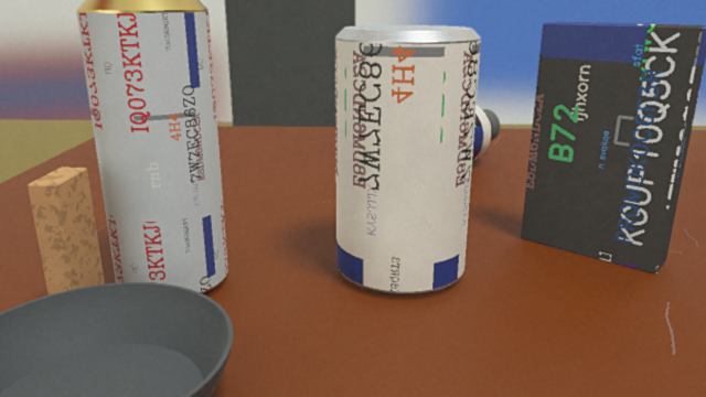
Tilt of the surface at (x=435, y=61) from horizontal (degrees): 90
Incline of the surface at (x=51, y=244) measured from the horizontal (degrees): 90
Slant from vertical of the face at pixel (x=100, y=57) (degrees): 0
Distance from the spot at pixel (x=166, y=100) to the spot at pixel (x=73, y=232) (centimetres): 6.5
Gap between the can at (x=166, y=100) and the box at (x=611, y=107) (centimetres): 17.0
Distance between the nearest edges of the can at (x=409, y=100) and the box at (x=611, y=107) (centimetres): 5.3
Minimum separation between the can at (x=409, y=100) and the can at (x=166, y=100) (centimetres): 5.5
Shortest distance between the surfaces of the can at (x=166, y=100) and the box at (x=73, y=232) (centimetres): 0.7
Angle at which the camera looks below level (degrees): 19
